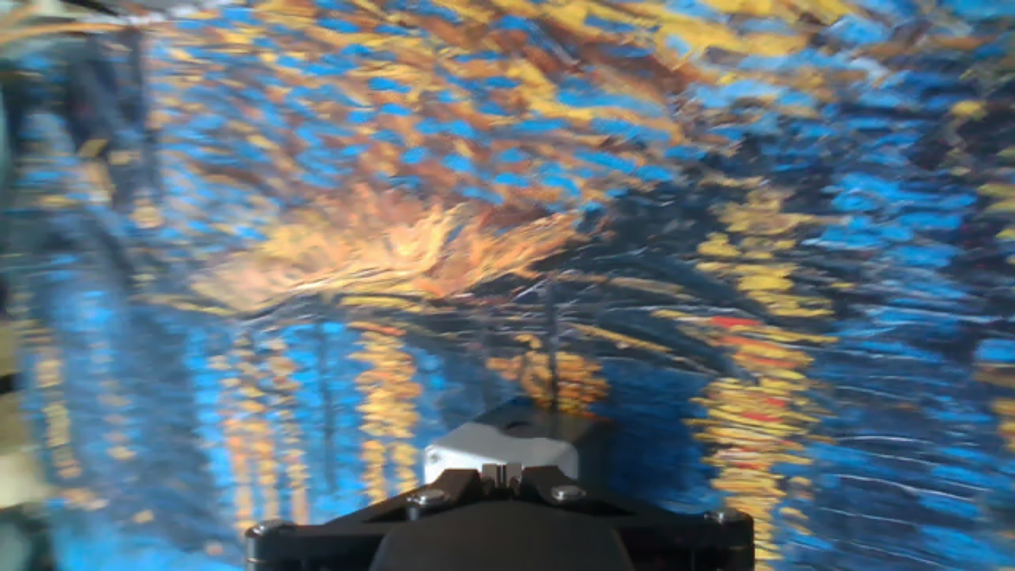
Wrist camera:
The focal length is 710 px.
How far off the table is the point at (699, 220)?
0.0 cm
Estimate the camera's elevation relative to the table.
37.7 cm
